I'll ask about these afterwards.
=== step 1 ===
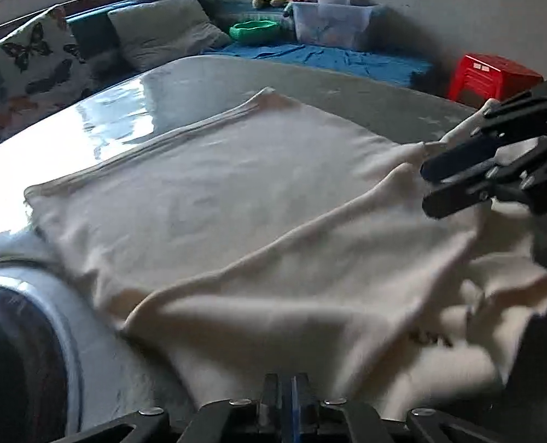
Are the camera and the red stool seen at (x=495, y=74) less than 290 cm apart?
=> Yes
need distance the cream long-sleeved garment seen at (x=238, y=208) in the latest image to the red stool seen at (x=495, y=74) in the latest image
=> Looks like 146.5 cm.
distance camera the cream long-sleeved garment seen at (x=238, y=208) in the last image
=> I'd say 29.0 cm.
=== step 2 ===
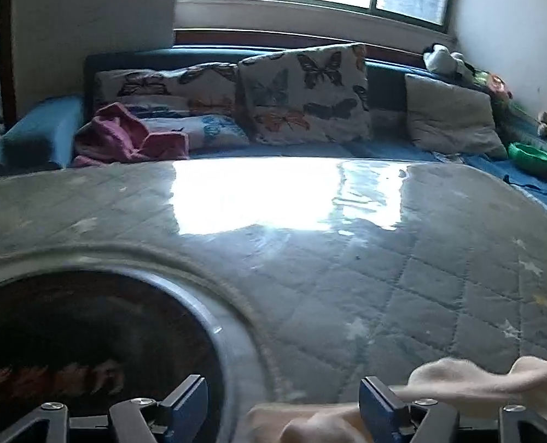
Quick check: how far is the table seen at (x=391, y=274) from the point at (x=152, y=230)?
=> ~22.1 cm
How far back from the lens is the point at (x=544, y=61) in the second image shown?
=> 201.5 cm or so.
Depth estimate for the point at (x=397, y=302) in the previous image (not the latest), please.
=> 19.6 cm, roughly.
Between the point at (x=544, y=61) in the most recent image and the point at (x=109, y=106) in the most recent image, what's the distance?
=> approx 245.0 cm
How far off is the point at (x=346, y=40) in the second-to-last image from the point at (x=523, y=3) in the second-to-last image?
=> Just about 95.1 cm.
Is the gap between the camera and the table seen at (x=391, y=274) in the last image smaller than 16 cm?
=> No
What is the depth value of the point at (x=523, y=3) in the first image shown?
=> 151.3 cm or so.
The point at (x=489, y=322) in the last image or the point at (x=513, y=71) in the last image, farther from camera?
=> The point at (x=513, y=71) in the last image is the more distant one.
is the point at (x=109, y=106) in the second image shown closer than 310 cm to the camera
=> Yes
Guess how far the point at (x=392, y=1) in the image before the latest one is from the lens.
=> The depth is 192.7 cm.
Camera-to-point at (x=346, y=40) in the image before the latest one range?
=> It's 196.2 cm away.
